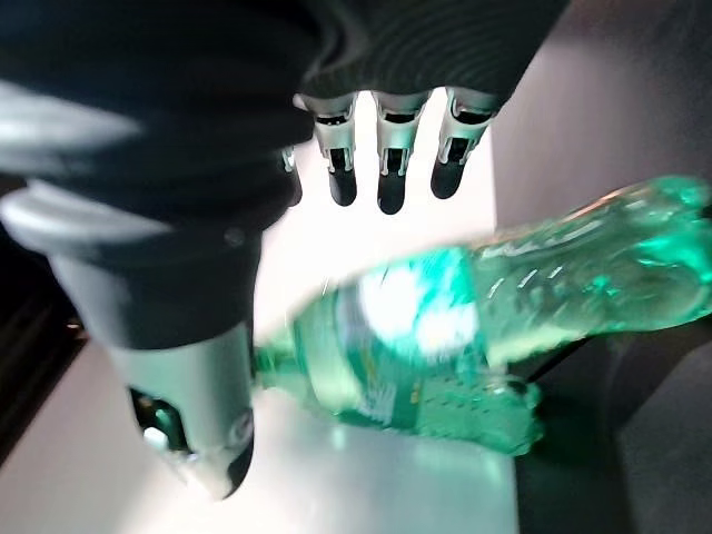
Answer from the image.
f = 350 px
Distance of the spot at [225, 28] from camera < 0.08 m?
Yes
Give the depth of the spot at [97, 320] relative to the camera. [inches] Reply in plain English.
The spot at [97, 320] lies at roughly 2.7 in from the camera.
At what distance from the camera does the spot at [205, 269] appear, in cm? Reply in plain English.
The spot at [205, 269] is at a depth of 6.7 cm.
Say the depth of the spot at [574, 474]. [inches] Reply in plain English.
The spot at [574, 474] has a depth from the camera of 6.9 in.
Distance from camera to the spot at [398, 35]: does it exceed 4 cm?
Yes
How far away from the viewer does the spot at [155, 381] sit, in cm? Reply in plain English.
In this image, the depth of the spot at [155, 381] is roughly 8.1 cm.
